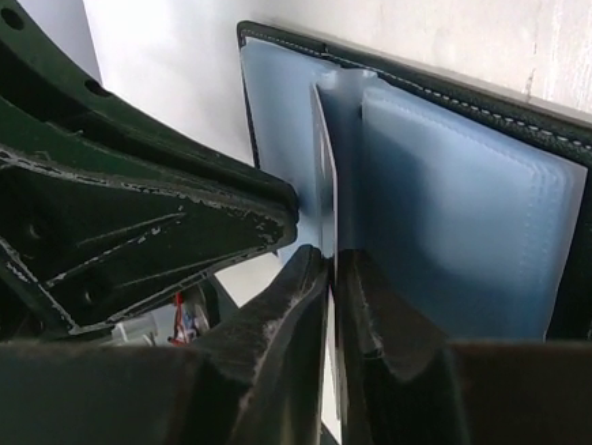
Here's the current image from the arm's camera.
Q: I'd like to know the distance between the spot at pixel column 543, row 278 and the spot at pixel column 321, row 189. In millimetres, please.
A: Somewhere around 74 mm.
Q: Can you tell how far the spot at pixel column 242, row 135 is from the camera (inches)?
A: Its depth is about 9.7 in.
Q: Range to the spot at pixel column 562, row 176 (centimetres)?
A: It's roughly 9.1 cm from the lens.
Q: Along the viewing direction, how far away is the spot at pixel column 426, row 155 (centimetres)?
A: I'd say 12.1 cm.
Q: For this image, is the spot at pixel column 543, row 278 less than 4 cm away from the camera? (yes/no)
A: no
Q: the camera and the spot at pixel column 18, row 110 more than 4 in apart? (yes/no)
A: yes
